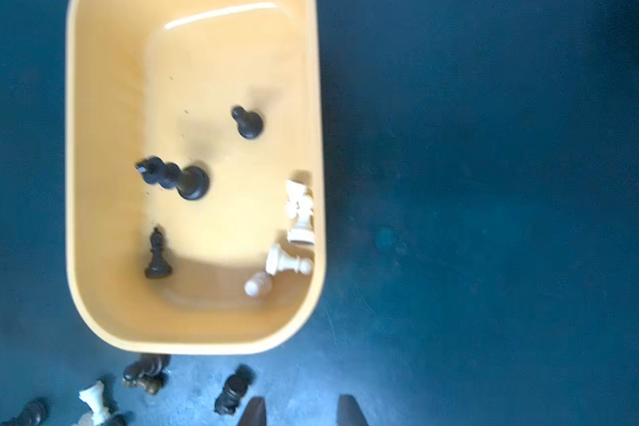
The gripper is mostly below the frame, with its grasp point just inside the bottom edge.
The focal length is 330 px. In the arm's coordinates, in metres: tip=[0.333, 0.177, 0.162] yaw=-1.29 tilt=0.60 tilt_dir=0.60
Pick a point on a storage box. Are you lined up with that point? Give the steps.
Storage box: at (99, 145)
Going straight down, the gripper lands at: (334, 326)
Gap right in the image ≈ -0.157 m
Gap up in the image ≈ 0.118 m
Image right, in the arm's axes = (cos(yaw), sin(yaw)) = (cos(-1.29), sin(-1.29)) = (0.277, -0.961)
Image up, in the arm's axes = (-sin(yaw), cos(yaw)) = (0.961, 0.277)
Move = gap right × image right + gap up × image up = -0.157 × (0.277, -0.961) + 0.118 × (0.961, 0.277) = (0.070, 0.184) m
Target = tip + move = (0.333, 0.177) + (0.070, 0.184) = (0.403, 0.361) m
Distance to move = √(0.070² + 0.184²) = 0.197 m
Lined up (within 0.02 m)? 0.197 ≥ 0.02, so no
